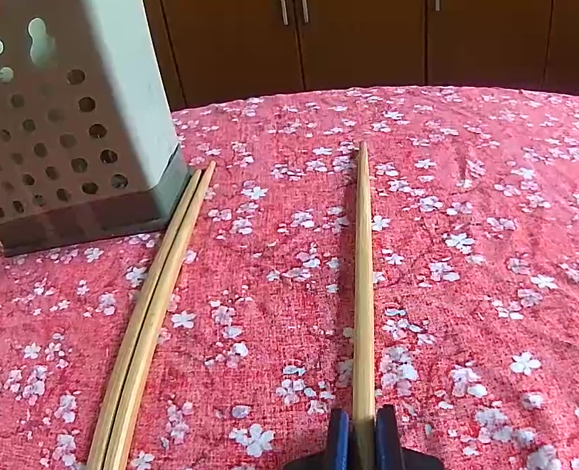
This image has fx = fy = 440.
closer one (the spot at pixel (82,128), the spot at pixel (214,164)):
the spot at pixel (82,128)
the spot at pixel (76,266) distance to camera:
8.3 in
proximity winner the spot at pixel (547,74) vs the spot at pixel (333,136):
the spot at pixel (333,136)
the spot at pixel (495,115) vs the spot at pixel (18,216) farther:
the spot at pixel (495,115)
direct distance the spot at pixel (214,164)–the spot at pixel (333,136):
2.9 in
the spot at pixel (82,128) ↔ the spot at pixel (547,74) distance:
59.0 in
